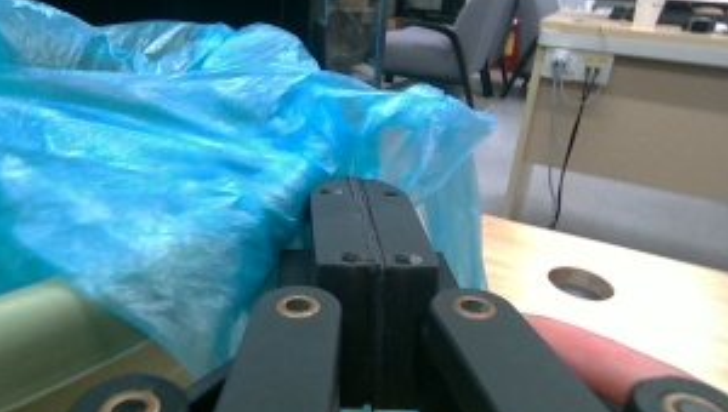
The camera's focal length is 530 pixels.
### In the actual world, the desk at (675, 105) is how far from the spot at (527, 112)? Reply in plain English.
My estimate is 0.36 m.

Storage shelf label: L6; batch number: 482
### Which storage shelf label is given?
The storage shelf label is L6.

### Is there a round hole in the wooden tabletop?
Yes, the wooden tabletop has a round hole in it.

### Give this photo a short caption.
Black gripper beside crumpled blue plastic

### What's the z-distance of the desk at (675, 105) from the camera? Reply in plain English.
Its depth is about 1.42 m.

### Which one's further back, the spot at (515, 23) or the spot at (559, 15)? Reply in plain English.
the spot at (515, 23)

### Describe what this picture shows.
A black gripper reaches toward a crumpled sheet of blue plastic over a light wooden table, with office chairs and a desk in the background.

